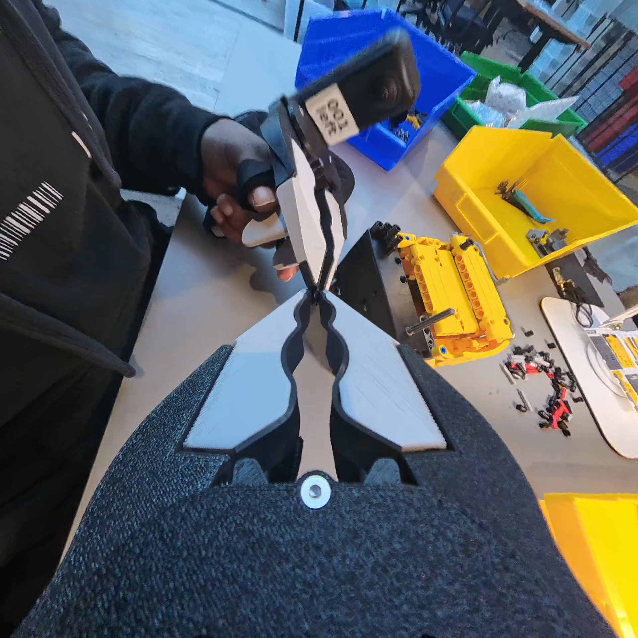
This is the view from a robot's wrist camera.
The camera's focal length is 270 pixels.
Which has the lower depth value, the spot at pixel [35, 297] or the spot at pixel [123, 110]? That would be the spot at pixel [35, 297].
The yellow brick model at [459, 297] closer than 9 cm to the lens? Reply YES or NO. NO
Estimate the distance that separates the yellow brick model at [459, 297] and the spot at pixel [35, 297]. It's about 26.3 cm.
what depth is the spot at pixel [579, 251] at It's 54.9 cm away.
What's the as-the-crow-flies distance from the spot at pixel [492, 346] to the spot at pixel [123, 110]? They're about 36.0 cm apart.
